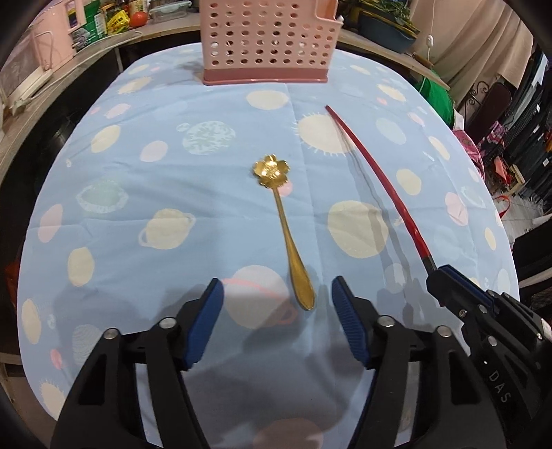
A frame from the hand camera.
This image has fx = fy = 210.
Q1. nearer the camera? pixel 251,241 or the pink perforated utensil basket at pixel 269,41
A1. The closer one is pixel 251,241.

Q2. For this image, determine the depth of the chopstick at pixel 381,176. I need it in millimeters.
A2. Estimated at 170 millimeters.

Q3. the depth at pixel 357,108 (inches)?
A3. Roughly 9.4 inches from the viewpoint.

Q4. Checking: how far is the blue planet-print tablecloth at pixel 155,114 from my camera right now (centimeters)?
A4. The depth is 19.7 centimeters.

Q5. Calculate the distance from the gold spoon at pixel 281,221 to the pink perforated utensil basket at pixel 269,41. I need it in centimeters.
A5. Just about 22.8 centimeters.

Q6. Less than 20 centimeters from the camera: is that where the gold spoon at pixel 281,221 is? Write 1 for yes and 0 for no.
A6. 1

